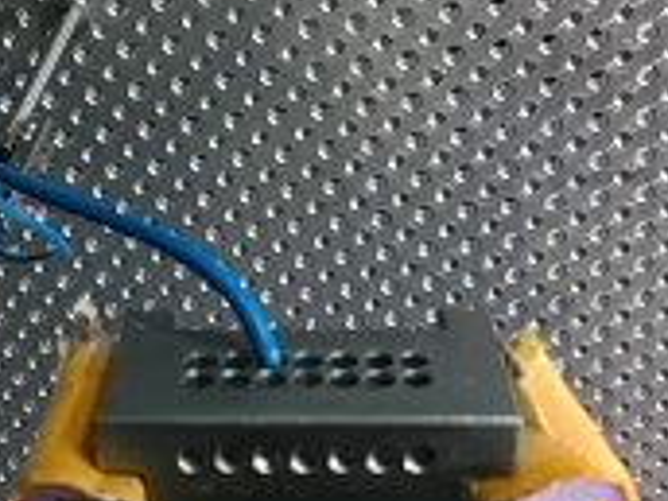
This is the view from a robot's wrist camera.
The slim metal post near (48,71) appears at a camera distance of 0.48 metres.
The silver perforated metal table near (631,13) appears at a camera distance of 0.49 metres.
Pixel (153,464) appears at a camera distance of 0.11 metres.
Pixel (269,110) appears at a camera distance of 0.52 metres.
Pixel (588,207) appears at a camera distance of 0.54 metres.
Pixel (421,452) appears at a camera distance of 0.11 metres.
